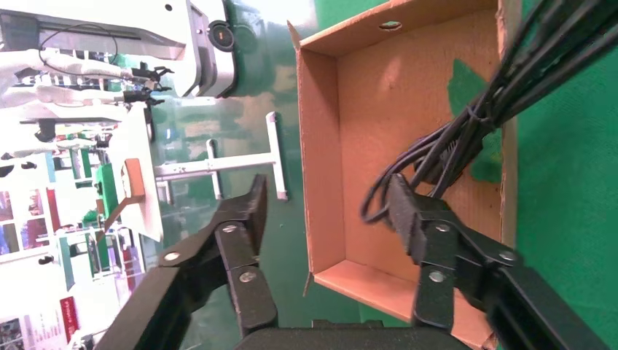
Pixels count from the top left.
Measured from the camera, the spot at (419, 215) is 126 millimetres away.
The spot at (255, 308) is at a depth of 82 millimetres.
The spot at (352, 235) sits 342 millimetres from the camera.
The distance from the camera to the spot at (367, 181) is 315 millimetres.
